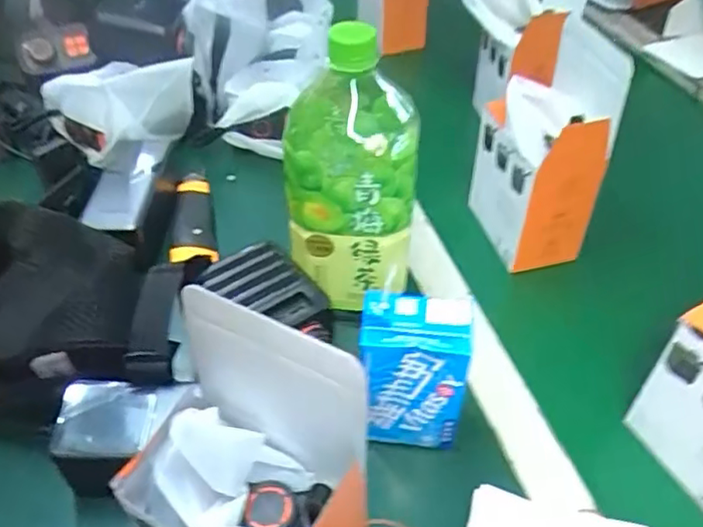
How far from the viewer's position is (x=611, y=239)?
0.66 metres

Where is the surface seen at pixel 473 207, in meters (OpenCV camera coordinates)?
(0.115, -0.053, 0.590)

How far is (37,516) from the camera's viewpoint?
40.0 cm

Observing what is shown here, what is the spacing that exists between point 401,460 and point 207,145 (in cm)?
36.9

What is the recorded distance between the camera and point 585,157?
0.43m

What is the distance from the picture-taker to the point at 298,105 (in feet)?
1.33

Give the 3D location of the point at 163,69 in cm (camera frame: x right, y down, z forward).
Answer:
(-15.3, -15.8, 50.6)

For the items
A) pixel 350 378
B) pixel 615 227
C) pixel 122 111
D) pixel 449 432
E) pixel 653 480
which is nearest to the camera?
pixel 350 378

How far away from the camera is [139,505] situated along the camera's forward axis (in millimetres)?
280

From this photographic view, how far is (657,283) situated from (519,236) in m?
0.26

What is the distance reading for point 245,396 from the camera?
0.978ft

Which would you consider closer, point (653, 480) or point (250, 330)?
point (250, 330)

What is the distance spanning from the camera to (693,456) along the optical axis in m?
0.39

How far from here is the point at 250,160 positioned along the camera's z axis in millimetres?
610

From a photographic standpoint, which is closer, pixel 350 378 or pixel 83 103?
pixel 350 378

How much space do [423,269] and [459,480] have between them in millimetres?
226

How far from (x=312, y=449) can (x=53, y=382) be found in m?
0.21

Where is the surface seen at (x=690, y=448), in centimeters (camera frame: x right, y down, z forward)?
(21.1, 11.5, 39.0)

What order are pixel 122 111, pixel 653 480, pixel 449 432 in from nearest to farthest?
pixel 449 432, pixel 122 111, pixel 653 480

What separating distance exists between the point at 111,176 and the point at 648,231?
20.77 inches

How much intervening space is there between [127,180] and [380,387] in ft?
1.02

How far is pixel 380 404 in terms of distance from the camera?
39.0 centimetres

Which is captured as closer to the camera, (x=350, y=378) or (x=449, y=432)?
(x=350, y=378)
